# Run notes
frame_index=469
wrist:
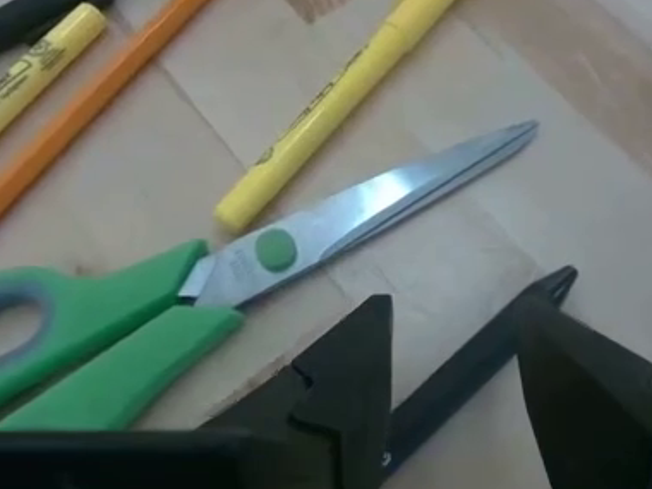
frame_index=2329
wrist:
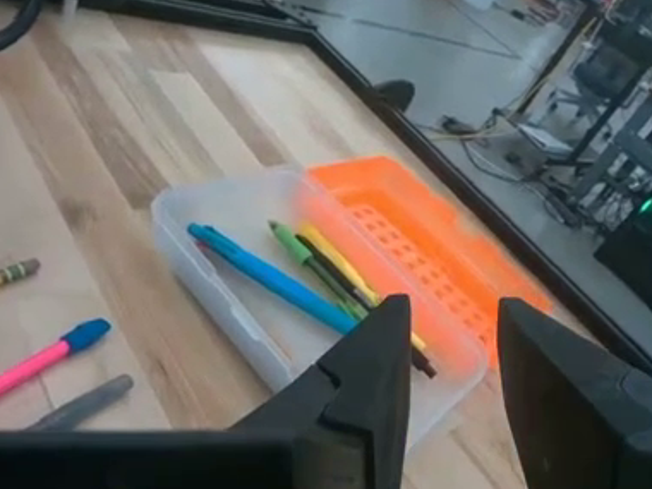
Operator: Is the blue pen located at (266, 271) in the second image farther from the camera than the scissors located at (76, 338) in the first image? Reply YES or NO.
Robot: YES.
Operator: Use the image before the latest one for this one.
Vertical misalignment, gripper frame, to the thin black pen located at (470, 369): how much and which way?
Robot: 2.5 centimetres down.
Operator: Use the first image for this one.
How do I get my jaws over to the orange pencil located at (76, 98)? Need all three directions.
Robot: 10.4 centimetres to the left, 3.3 centimetres up and 6.6 centimetres forward.
